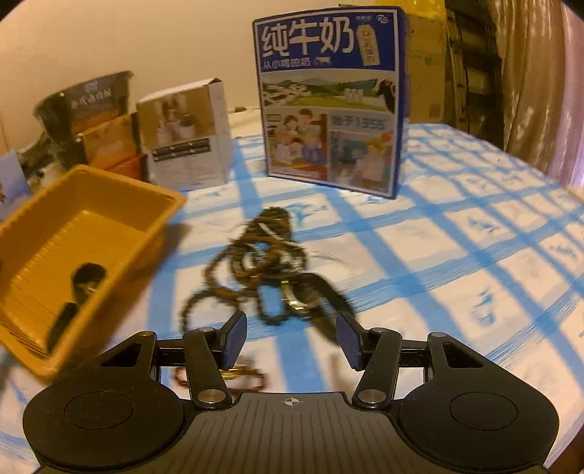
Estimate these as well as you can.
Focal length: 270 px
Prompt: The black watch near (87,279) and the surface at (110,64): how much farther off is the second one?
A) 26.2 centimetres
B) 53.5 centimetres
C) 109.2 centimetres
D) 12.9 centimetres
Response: B

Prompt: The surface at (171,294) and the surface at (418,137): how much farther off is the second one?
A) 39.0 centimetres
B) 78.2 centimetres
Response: A

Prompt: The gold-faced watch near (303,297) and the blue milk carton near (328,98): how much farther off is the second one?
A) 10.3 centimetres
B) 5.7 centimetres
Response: A

